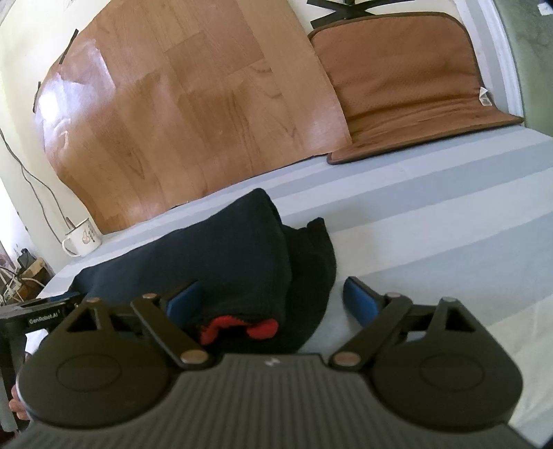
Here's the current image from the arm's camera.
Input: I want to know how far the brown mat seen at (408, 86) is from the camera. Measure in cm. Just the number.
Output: 35.2
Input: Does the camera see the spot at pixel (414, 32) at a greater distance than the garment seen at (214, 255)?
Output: yes
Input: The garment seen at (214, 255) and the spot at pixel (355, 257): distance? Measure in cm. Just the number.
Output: 9.6
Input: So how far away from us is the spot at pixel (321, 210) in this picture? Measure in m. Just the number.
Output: 0.251
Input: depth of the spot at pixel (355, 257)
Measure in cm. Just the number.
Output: 17.4
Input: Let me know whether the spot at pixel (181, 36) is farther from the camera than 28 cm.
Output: yes
